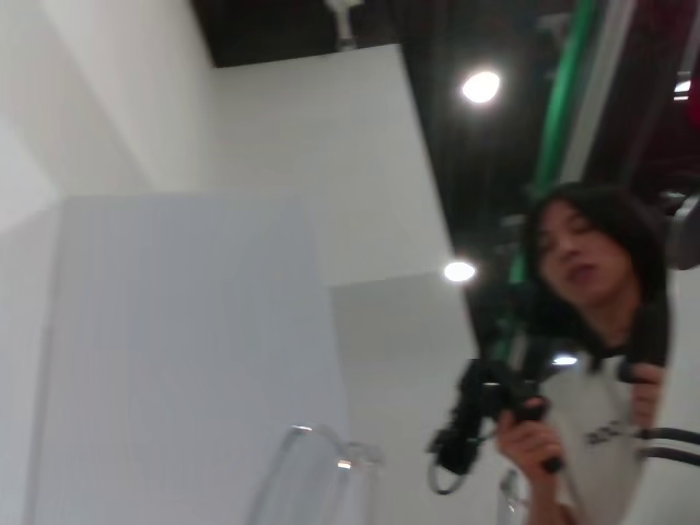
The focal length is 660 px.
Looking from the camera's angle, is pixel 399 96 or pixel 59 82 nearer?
pixel 59 82

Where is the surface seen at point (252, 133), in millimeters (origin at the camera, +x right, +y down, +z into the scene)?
(-345, -503, 2543)

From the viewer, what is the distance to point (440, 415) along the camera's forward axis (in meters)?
1.940

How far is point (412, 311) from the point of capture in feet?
6.935

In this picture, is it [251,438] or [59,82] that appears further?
[59,82]

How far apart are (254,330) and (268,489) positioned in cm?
21.8

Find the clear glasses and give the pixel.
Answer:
[314,470]

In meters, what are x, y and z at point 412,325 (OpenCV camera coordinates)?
(0.221, 0.188, 2.092)

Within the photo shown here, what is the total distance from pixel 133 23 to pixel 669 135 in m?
3.629

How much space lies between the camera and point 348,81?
103.07 inches

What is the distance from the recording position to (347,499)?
0.814 meters

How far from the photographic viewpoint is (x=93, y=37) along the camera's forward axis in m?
1.427

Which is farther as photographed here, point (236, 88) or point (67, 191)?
point (236, 88)

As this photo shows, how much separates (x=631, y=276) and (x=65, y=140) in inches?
39.73

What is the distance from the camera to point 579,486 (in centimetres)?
107.4

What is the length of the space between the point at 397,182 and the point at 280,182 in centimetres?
42.6

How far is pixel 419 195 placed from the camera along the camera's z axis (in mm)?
2315

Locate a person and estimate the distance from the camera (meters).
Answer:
(592, 328), 1.141 meters

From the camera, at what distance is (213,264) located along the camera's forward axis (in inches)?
39.17
